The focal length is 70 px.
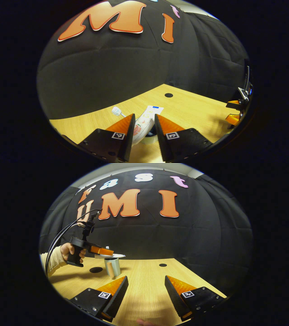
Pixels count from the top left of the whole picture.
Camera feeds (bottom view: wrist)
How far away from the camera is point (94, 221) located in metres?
0.48

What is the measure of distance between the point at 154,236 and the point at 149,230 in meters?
0.05

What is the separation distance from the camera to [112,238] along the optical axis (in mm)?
528

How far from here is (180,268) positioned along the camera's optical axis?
0.39 meters

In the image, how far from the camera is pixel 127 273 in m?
0.35

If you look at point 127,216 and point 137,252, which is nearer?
point 127,216

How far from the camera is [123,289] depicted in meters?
0.10

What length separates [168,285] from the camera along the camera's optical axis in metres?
0.10

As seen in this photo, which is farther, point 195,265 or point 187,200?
point 195,265

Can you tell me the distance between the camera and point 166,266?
433 millimetres

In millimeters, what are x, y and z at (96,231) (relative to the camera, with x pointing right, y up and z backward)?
(-414, 143, -506)

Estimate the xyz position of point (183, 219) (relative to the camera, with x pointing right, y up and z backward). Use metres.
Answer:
(0.312, 0.247, -0.481)

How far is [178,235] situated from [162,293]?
0.48 m

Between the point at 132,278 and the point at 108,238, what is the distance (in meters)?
0.40

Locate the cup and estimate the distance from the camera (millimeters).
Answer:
[114, 265], 305 millimeters

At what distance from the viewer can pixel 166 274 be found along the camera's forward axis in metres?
0.33

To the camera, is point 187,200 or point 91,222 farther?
point 187,200

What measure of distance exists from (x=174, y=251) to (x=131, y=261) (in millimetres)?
368
